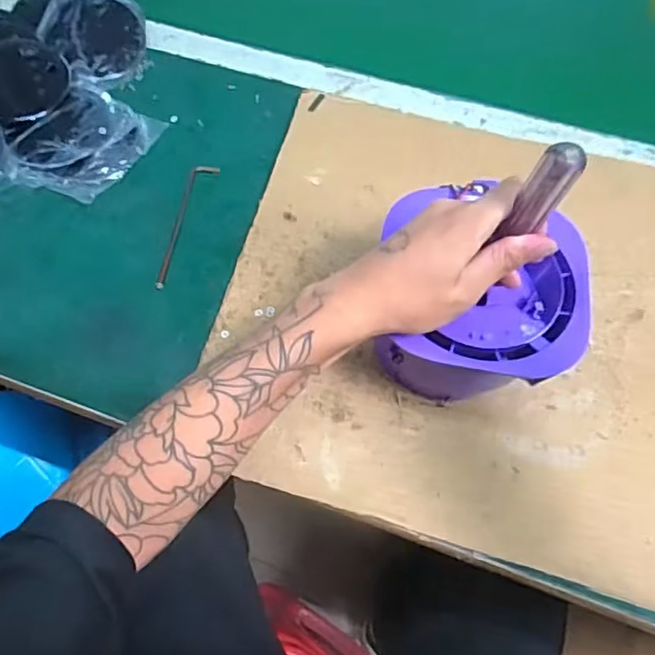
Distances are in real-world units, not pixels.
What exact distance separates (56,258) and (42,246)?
0.068 ft

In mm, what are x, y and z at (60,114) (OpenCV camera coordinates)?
(-272, -214, 547)

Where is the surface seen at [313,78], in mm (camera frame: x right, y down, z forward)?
(-20, -266, 622)

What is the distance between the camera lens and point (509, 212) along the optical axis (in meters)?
0.333

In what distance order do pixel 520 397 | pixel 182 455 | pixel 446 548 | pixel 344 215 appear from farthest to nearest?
pixel 344 215
pixel 520 397
pixel 446 548
pixel 182 455

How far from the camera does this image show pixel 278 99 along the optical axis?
596 millimetres

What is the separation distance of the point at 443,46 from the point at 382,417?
2.481 feet

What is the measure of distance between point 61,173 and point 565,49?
2.391 ft

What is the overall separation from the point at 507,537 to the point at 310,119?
0.421 m

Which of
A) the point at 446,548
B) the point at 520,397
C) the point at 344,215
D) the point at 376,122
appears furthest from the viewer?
the point at 376,122

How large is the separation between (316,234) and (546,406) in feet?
0.786

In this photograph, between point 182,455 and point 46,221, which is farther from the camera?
point 46,221

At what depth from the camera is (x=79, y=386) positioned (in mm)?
438

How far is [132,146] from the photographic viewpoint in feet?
1.797

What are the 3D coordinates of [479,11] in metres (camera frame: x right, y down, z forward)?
(0.221, -0.479, 0.924)

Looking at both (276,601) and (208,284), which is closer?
(208,284)

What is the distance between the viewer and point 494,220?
1.090ft

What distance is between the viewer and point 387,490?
0.423 metres

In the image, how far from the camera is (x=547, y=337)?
1.279 feet

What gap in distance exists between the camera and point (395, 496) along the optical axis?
42.2 cm

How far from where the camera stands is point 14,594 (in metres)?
0.253

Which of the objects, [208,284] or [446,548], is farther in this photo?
[208,284]

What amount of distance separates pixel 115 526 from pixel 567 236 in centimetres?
35.4
